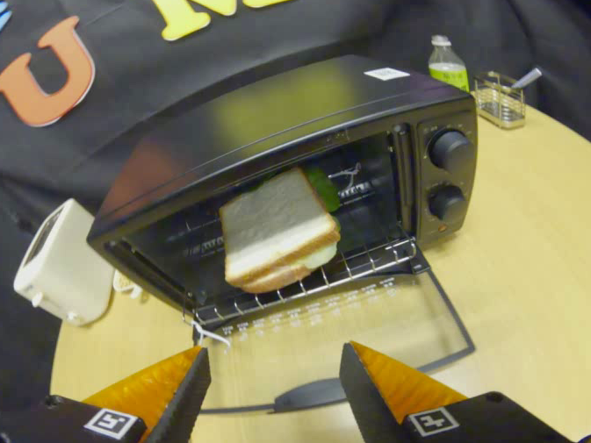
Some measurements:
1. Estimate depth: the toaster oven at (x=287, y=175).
Measured from the camera, the toaster oven at (x=287, y=175) is 29.8 cm away.
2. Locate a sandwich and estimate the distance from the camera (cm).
(x=278, y=232), 24.3 cm
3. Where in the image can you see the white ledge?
I don't see the white ledge anywhere in the frame.
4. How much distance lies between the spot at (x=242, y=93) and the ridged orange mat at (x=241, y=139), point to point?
I'd need a view that shows the ridged orange mat, and this one doesn't.
